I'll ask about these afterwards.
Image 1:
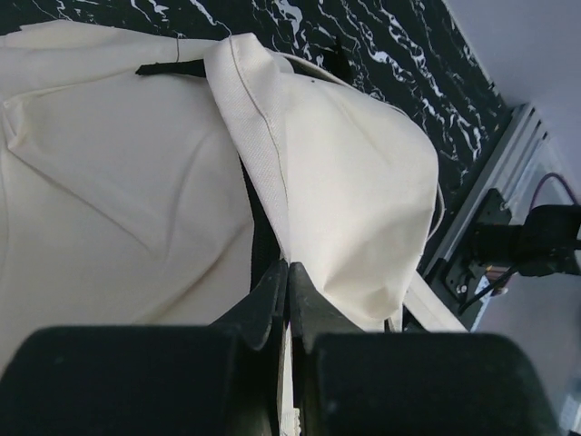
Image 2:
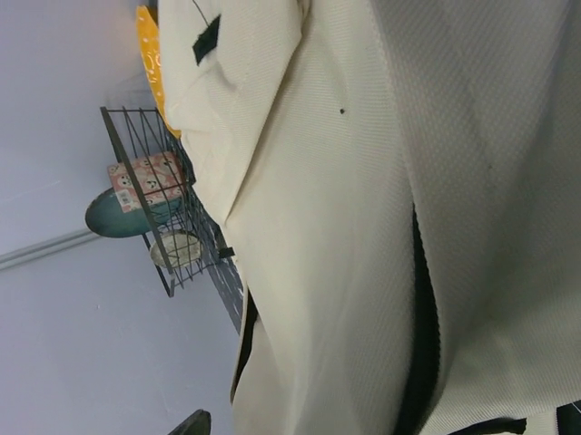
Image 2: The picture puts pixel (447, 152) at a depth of 3.3 inches.
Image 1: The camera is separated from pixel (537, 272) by 18.1 inches.
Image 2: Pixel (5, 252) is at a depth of 31.5 inches.
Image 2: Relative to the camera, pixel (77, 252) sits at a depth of 32.9 inches.
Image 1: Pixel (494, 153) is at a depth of 24.0 inches.
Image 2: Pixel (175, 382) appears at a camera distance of 33.1 inches.
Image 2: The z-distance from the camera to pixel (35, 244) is 32.2 inches.
